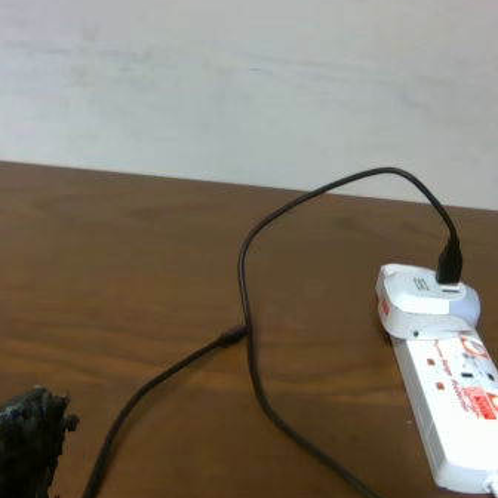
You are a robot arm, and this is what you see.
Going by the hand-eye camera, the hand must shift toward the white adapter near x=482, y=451 down.
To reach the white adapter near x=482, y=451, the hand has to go right.
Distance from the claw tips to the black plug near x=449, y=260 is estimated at 11.3 inches.
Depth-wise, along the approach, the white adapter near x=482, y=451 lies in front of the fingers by 5.1 inches.
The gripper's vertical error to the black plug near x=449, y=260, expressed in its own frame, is 3.1 inches down.
